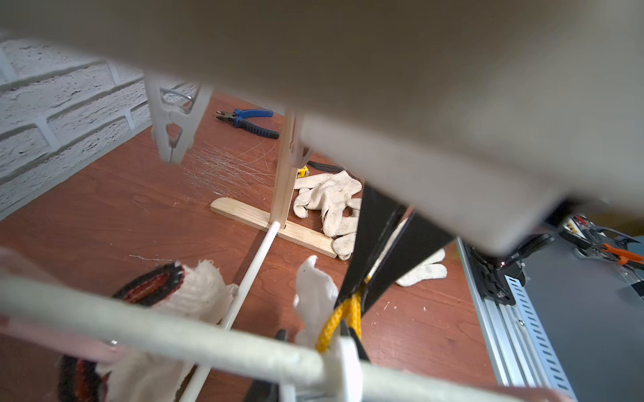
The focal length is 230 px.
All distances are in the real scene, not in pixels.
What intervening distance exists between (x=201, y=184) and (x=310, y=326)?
1.160 ft

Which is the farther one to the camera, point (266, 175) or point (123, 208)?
point (266, 175)

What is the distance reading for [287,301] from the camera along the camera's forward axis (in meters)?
0.317

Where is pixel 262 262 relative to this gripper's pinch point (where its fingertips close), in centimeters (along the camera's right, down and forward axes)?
(-8.0, 2.5, 23.4)

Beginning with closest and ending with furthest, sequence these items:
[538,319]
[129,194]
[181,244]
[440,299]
[181,244] < [129,194] < [440,299] < [538,319]

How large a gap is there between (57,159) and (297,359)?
497 millimetres

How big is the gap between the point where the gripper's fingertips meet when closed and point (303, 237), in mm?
288

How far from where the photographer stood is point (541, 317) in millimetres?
430

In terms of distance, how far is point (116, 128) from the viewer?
1.413 feet

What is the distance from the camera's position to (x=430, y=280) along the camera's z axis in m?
0.413

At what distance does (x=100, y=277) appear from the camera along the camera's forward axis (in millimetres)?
274

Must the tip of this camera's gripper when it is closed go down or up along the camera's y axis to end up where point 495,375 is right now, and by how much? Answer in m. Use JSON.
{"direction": "down", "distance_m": 0.183}

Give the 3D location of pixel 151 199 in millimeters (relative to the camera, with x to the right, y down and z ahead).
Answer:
(-265, -13, 360)

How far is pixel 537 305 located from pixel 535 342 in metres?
0.090

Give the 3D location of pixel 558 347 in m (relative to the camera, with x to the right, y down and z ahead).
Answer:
(0.428, 0.232, 0.397)

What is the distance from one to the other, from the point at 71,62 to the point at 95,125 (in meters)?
0.090

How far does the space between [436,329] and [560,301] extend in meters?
0.344

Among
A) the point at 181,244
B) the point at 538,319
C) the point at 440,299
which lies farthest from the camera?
the point at 538,319

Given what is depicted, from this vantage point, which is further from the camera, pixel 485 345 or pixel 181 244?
pixel 485 345

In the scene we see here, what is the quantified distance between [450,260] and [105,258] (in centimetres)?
56.9

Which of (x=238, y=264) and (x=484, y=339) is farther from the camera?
(x=484, y=339)

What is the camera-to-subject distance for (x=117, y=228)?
1.040 ft

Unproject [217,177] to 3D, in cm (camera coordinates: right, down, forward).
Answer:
(-18.8, -5.4, 42.6)

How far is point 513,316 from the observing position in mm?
413

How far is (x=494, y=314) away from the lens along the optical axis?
404 mm

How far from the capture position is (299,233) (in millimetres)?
385

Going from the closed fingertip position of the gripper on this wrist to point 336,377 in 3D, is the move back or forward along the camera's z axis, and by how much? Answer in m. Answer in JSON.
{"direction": "back", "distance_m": 0.029}
